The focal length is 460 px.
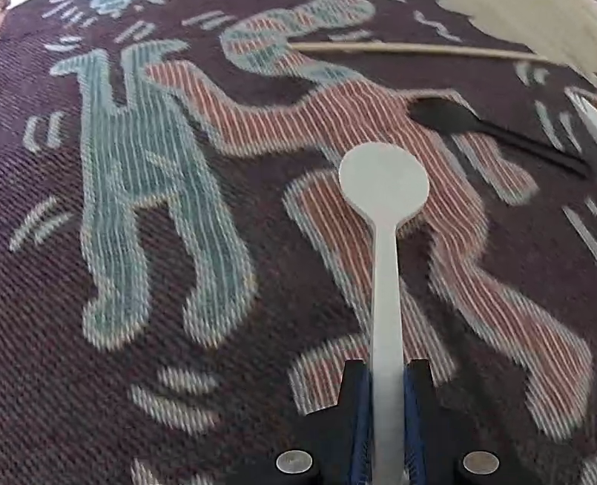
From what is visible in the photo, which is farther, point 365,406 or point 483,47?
point 483,47

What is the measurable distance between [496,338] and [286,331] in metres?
0.08

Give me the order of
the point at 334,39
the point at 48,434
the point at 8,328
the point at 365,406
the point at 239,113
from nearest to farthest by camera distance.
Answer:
the point at 365,406, the point at 48,434, the point at 8,328, the point at 239,113, the point at 334,39

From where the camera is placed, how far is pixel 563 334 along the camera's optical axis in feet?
0.51

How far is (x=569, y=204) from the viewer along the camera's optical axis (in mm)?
197

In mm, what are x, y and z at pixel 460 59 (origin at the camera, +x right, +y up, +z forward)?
(102, 121, 269)

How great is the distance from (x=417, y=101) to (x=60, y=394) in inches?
8.72

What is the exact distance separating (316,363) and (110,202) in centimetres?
11.6

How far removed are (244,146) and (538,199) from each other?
144 mm

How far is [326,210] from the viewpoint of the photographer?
0.626ft

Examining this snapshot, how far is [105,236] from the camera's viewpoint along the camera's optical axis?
0.18 meters

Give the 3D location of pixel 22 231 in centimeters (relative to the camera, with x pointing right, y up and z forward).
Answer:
(-12.9, 0.6, 18.4)

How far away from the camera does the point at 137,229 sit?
0.18m

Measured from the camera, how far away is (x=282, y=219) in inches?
7.41

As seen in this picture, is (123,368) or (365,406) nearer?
(365,406)

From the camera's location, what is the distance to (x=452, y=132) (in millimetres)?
223

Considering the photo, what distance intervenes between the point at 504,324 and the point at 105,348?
14.9 centimetres

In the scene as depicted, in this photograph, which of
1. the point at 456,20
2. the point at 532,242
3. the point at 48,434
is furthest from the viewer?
the point at 456,20

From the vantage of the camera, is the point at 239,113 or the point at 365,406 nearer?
the point at 365,406

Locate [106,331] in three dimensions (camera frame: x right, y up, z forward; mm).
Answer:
(-73, -32, 158)

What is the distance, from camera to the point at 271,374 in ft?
0.49

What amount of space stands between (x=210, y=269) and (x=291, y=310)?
36mm

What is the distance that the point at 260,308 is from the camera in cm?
16.4
